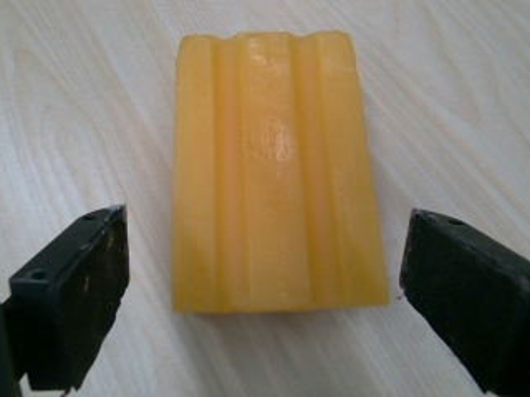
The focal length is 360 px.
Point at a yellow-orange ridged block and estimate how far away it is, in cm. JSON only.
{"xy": [277, 239], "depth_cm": 12.5}
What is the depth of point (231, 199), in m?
0.130
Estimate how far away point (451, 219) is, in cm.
8.5
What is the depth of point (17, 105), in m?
0.175
